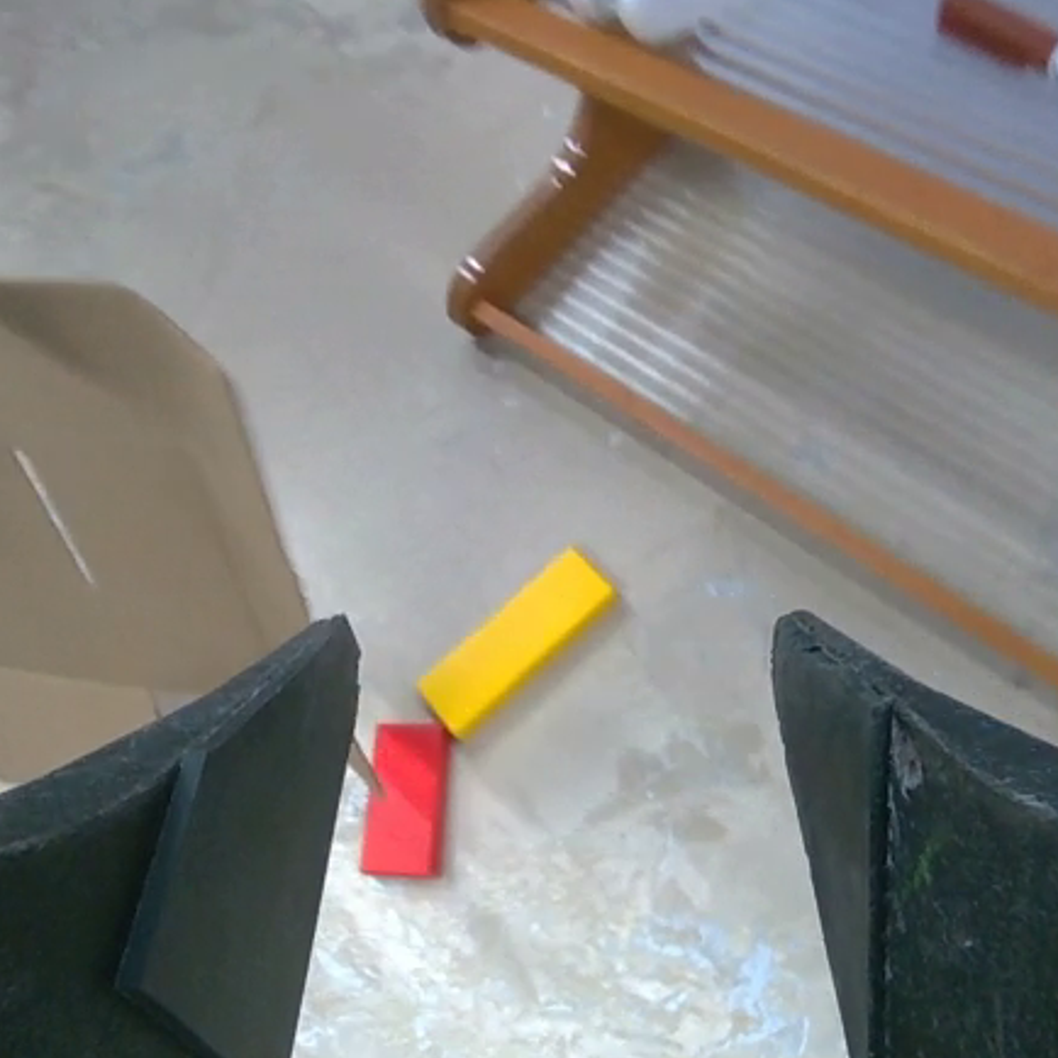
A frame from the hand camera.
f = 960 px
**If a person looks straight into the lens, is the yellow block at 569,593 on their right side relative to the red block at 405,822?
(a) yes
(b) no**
(b) no

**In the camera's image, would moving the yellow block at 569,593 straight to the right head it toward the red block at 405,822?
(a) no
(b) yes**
(a) no

